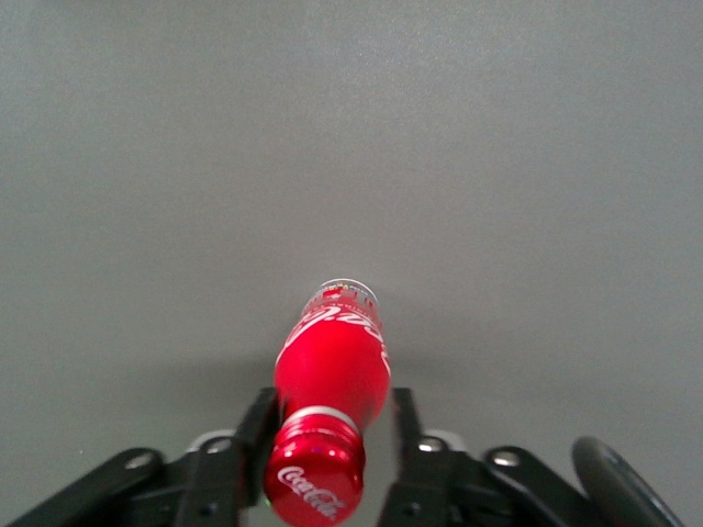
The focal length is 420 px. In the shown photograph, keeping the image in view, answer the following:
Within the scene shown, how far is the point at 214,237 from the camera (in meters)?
0.286

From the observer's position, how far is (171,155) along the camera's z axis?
0.913 feet

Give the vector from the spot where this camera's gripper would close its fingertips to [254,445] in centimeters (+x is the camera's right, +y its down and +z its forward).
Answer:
(-2.0, -0.1, -3.4)

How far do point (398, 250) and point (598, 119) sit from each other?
15.9 centimetres

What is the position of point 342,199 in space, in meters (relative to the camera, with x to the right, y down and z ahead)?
(-0.010, -0.043, 0.284)

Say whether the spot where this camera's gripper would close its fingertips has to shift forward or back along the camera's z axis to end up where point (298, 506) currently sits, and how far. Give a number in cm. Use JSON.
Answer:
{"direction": "back", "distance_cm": 4.1}

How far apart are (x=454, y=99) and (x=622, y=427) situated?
26.5 centimetres

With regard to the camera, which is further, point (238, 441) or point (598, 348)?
point (598, 348)

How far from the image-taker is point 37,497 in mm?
307

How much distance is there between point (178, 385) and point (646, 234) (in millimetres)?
344

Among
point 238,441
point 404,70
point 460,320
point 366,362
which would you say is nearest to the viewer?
point 238,441

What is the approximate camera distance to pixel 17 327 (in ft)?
0.959

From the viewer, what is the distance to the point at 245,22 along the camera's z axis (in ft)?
0.878

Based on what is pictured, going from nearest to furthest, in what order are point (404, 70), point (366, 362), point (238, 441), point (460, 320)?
point (238, 441) < point (366, 362) < point (404, 70) < point (460, 320)

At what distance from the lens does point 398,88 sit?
27.5 cm

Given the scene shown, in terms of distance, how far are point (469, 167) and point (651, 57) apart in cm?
13.7

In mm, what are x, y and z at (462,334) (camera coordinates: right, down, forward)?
(75, 49, 297)

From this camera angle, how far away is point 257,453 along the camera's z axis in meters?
0.124

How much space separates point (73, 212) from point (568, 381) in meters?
0.364

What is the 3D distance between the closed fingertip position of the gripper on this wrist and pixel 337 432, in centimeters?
3.9

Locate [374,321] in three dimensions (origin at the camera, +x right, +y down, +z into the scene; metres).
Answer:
(0.009, 0.030, 0.221)

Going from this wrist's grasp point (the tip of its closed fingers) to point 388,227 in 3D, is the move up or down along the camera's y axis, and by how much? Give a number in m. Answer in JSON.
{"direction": "up", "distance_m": 0.078}

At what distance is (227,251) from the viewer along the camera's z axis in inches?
11.32

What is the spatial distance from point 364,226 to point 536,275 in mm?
124

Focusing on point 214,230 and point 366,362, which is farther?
point 214,230

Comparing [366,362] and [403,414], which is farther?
[366,362]

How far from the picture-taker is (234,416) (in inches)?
11.84
